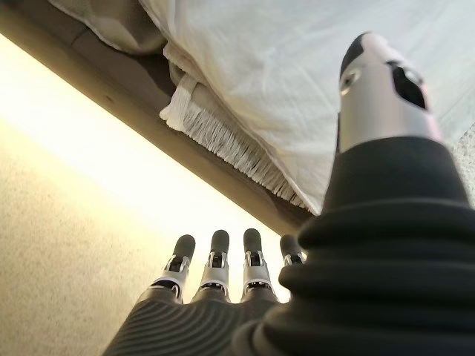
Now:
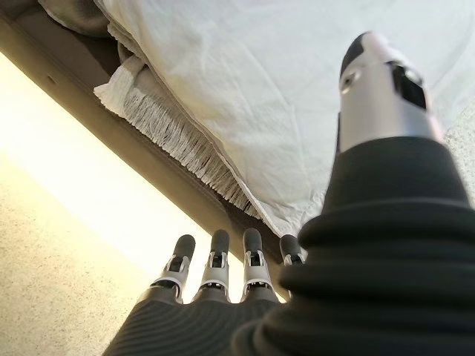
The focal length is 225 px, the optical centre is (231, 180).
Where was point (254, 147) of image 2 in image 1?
[306, 153]
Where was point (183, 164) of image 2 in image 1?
[235, 166]
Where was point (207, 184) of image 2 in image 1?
[257, 181]
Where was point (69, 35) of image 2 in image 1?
[122, 55]
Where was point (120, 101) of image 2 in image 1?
[179, 117]
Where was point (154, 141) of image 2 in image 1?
[210, 149]
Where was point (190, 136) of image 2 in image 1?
[242, 142]
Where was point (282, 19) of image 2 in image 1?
[340, 45]
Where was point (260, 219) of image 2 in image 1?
[305, 208]
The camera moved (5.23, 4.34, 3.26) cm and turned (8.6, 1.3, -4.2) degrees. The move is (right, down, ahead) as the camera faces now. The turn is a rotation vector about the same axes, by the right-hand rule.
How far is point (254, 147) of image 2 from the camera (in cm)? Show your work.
Match in image 1: (306, 153)
Lens distortion: small
Corrected for the turn = (306, 153) rotated by (-8.6, -1.3, 4.2) degrees = (301, 192)
Disparity in x = 301 - 254 = 47 px
Pixels from centre = 301 - 231 = 70 px
Depth = (focal length * move right - pixels from centre * move ahead) / disparity = (225 * 5.23 - 70 * 3.26) / 47 = (1176.75 - 228.2) / 47 = 948.55 / 47 = 20.2 cm
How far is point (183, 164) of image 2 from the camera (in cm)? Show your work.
Match in image 1: (235, 166)
Lens distortion: small
Corrected for the turn = (235, 166) rotated by (-8.6, -1.3, 4.2) degrees = (230, 200)
Disparity in x = 230 - 183 = 47 px
Pixels from centre = 230 - 231 = -1 px
Depth = (focal length * move right - pixels from centre * move ahead) / disparity = (225 * 5.23 - (-1) * 3.26) / 47 = (1176.75 - (-3.26)) / 47 = 1180.01 / 47 = 25.1 cm
